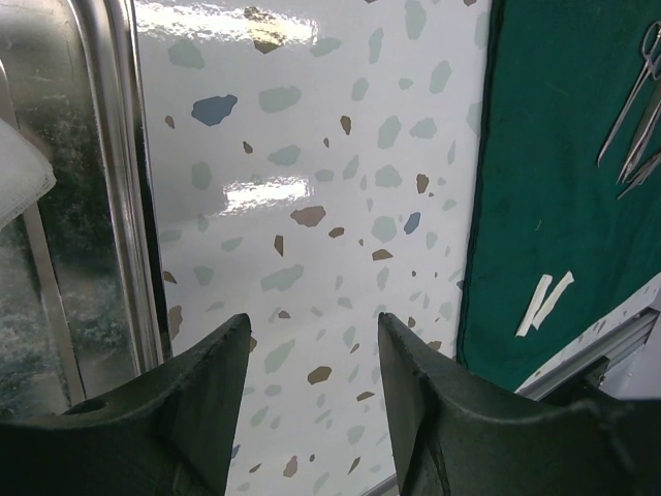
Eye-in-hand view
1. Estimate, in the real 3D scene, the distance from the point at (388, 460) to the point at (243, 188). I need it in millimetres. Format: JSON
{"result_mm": 301}
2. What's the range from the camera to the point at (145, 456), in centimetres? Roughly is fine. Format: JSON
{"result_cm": 6}
